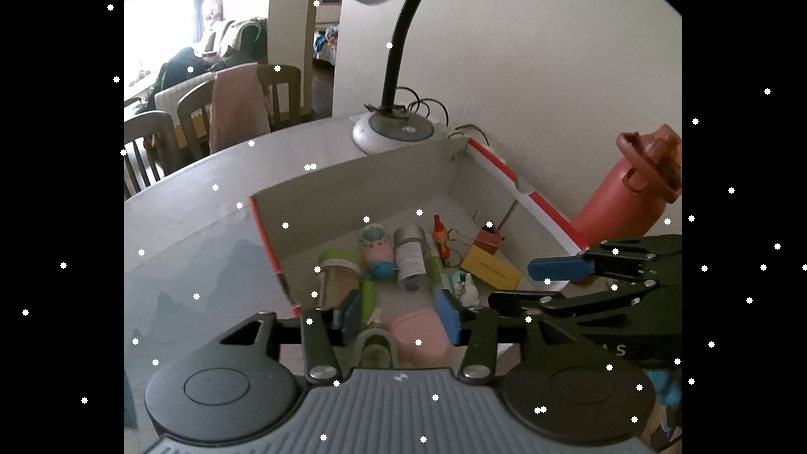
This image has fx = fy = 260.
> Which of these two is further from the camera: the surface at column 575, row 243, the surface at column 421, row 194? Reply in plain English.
It would be the surface at column 421, row 194.
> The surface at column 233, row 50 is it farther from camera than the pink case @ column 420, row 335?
yes
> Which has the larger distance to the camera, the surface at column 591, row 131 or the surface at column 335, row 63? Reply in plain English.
the surface at column 335, row 63
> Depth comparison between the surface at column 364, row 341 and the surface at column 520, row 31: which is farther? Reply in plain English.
The farther one is the surface at column 520, row 31.
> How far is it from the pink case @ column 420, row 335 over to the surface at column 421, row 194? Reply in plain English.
About 18.9 centimeters apart.
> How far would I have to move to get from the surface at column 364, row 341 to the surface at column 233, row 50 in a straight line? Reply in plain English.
Estimated: 183.7 centimeters.
